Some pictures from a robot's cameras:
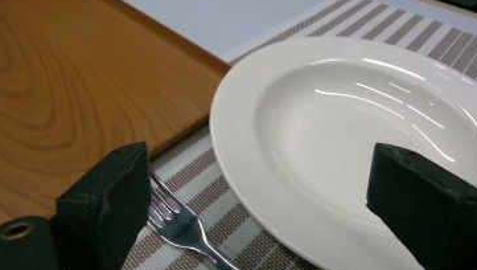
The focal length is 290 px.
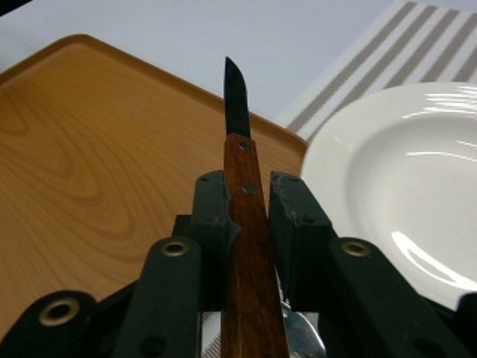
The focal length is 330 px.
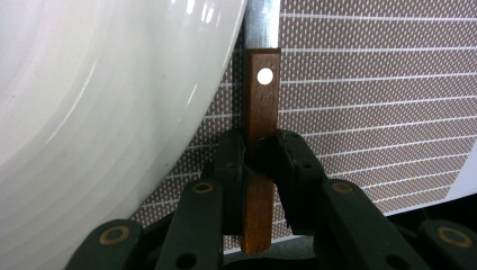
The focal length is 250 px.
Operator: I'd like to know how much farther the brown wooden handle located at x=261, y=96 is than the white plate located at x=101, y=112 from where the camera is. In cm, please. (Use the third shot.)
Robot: 2.1 centimeters
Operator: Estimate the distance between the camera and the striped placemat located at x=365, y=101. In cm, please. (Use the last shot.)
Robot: 11.6 centimeters
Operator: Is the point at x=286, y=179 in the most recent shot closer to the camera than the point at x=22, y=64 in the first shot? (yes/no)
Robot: Yes
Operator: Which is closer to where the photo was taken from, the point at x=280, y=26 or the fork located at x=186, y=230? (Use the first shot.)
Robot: The fork located at x=186, y=230
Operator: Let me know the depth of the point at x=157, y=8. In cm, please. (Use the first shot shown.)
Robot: 35.5 centimeters
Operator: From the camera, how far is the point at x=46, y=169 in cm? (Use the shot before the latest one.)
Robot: 28.7 centimeters
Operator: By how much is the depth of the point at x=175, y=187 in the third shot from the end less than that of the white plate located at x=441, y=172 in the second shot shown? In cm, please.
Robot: 5.6 centimeters
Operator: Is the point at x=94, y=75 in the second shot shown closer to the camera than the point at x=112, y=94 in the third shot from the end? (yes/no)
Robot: No
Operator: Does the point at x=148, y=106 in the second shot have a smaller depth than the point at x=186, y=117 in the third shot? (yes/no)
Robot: No
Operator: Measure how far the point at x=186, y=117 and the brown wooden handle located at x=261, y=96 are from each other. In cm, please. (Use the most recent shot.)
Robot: 3.0 centimeters
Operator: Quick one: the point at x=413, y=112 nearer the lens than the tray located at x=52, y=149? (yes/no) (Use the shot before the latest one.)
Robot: Yes
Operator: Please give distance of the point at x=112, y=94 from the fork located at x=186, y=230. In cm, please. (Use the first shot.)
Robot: 13.8 centimeters
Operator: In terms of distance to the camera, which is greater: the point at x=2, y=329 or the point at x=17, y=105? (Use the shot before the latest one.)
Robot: The point at x=17, y=105
